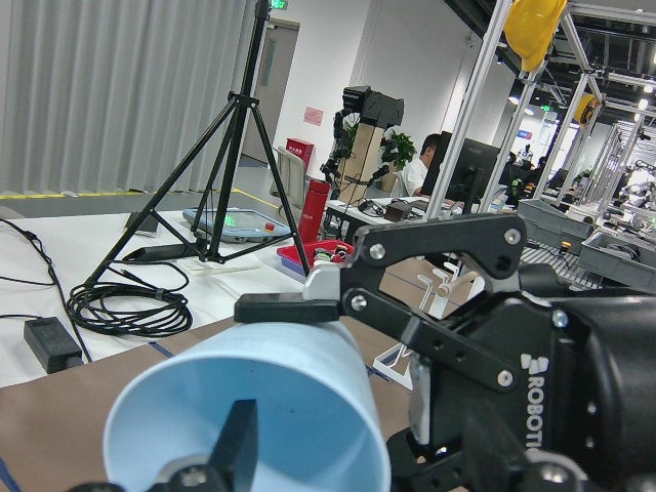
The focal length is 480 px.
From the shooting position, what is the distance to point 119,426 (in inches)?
6.12

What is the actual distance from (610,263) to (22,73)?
3.50m

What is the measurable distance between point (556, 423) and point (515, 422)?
0.01 metres

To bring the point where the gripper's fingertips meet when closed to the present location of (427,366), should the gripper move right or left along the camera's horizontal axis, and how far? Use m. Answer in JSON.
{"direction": "right", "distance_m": 0.023}

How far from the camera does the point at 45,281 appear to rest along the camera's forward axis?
893 mm

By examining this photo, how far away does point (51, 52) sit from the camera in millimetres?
3138

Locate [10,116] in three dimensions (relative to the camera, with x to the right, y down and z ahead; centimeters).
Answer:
(-208.1, -85.8, 308.0)

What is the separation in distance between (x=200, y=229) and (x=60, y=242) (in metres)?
0.39

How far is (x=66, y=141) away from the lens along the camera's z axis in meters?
3.43

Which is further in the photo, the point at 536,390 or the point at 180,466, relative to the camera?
the point at 536,390

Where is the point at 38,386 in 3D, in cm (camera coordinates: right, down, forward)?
(-32.5, 15.5, 52.7)

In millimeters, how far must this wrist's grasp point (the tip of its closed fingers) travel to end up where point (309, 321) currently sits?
38

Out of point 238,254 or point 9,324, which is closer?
point 9,324

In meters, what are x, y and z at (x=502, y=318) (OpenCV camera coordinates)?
(0.062, 0.025, 0.172)

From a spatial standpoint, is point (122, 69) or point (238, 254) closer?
point (238, 254)

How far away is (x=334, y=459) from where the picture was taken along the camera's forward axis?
17.7 centimetres

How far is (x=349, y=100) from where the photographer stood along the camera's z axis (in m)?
2.13

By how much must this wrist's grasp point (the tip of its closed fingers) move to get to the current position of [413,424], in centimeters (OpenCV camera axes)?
(1.9, 1.0, 2.0)

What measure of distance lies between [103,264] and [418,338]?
34.91 inches

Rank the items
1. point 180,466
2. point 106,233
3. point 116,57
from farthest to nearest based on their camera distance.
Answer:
1. point 116,57
2. point 106,233
3. point 180,466

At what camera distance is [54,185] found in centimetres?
348.0

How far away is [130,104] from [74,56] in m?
0.55

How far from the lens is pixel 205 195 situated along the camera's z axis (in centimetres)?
126.0

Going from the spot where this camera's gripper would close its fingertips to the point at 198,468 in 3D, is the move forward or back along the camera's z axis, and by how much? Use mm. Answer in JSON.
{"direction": "back", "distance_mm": 52}

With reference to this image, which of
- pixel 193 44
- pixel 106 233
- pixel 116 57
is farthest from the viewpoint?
pixel 193 44

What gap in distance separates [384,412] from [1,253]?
32.23 inches

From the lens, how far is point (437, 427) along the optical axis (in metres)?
0.17
